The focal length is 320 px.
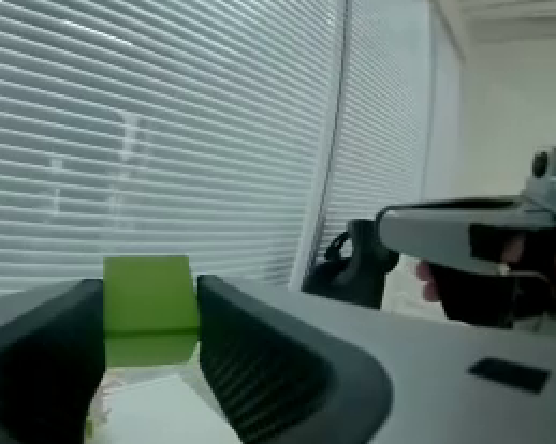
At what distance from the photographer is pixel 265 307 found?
0.103m

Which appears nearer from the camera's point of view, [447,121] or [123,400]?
[123,400]

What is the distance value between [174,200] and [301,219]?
0.460 meters

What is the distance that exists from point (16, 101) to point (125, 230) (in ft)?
0.935

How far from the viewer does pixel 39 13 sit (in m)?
0.297

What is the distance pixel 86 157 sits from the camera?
42.6 cm

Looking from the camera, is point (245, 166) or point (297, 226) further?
point (297, 226)

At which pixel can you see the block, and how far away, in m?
[149, 309], 0.113 m

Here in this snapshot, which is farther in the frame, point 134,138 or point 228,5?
point 228,5

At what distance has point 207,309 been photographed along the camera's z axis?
11.5 cm

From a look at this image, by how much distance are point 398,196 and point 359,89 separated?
2.211 feet

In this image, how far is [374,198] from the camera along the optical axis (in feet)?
4.455

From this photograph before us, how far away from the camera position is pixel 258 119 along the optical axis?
0.719 m

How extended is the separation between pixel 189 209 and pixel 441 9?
90.38 inches

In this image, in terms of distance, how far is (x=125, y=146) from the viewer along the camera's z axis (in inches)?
18.72

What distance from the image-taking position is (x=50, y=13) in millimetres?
309

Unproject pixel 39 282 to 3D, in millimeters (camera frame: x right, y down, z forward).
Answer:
(-353, 116, 421)

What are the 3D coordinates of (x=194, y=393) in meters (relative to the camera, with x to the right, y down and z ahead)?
(-0.152, 0.371, 0.674)
